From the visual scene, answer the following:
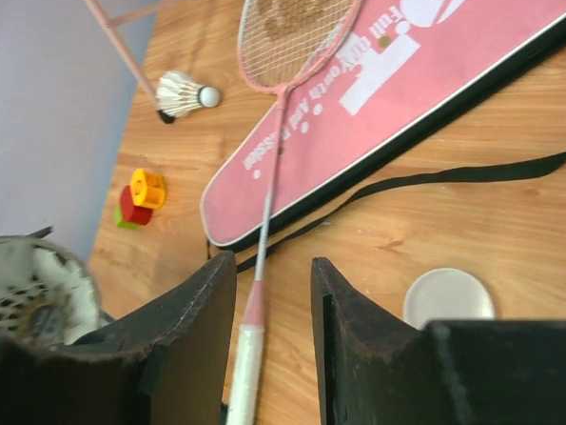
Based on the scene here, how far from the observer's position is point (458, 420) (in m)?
0.03

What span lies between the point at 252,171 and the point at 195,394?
0.38m

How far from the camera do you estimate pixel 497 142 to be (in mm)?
301

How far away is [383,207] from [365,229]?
0.03 metres

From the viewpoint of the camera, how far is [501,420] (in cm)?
2.9

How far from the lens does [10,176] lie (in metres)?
0.67

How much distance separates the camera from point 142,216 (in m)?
0.62

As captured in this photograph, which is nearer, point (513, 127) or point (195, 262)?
point (513, 127)

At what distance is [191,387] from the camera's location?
0.290ft

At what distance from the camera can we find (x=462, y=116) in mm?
323

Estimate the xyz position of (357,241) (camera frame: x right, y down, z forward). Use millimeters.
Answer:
(67, 26, 366)

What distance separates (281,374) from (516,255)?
23.6 cm

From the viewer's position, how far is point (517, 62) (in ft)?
0.96

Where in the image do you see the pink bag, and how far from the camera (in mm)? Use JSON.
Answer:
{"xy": [421, 71], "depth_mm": 341}

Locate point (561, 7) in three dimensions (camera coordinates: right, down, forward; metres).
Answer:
(0.193, -0.142, 0.276)

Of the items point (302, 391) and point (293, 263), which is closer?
point (302, 391)

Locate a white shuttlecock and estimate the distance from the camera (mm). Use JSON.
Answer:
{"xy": [3, 291], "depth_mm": 156}

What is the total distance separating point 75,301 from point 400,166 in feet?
0.90

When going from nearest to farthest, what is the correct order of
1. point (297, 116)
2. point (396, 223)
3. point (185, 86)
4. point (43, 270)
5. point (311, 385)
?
point (43, 270) < point (396, 223) < point (311, 385) < point (297, 116) < point (185, 86)
